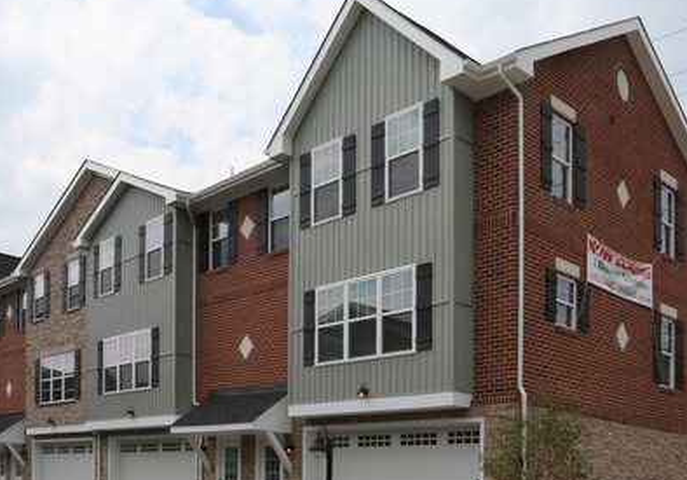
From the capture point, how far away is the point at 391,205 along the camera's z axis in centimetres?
1823

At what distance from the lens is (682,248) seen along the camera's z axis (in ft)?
76.0

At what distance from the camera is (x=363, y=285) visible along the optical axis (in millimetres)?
18511

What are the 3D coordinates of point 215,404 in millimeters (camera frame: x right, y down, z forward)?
(-3065, 3920, 22498)

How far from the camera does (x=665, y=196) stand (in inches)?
900

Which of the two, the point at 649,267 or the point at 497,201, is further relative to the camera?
the point at 649,267

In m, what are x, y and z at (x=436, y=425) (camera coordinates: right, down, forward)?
(1.71, 3.40, 17.53)

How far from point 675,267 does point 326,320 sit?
353 inches

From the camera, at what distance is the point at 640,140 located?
2184 centimetres

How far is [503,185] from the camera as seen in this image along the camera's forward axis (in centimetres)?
1722

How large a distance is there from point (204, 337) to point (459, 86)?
10.2 metres

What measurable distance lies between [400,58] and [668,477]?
10919 millimetres

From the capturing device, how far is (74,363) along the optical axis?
29179mm

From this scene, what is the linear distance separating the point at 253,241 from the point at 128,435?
7.79 m

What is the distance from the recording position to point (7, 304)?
3582 cm

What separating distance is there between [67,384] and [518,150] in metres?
18.0

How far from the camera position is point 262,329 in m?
22.1

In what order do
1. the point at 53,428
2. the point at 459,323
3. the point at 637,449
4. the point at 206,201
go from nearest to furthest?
the point at 459,323, the point at 637,449, the point at 206,201, the point at 53,428

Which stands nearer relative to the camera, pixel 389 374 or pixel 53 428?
pixel 389 374

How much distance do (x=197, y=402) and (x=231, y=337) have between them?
83.9 inches

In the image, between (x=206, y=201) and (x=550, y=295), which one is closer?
(x=550, y=295)

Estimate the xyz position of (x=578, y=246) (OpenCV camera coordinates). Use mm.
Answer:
(4489, 144, 18639)

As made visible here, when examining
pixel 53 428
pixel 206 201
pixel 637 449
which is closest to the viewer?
pixel 637 449
